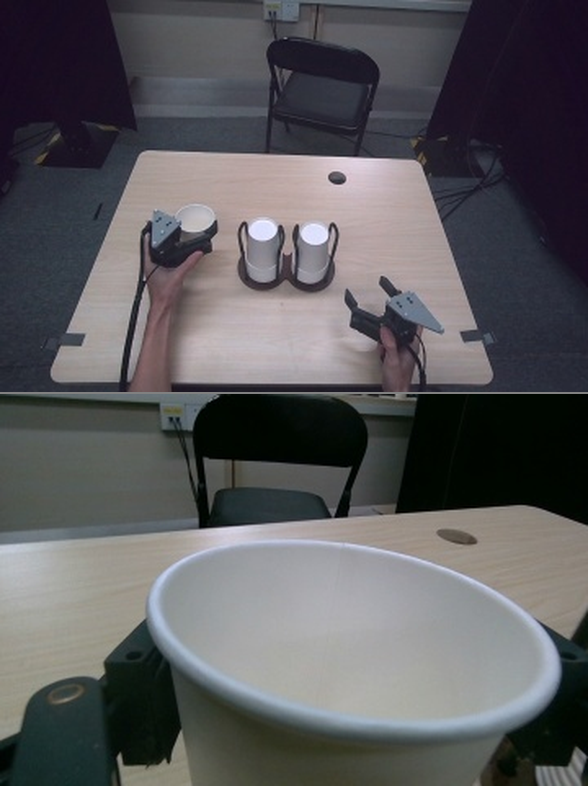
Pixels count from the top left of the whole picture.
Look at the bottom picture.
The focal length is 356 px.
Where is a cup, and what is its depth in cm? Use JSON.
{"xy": [352, 664], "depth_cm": 10.3}
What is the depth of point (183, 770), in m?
0.163
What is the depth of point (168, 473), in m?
1.319
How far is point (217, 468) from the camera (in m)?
1.385
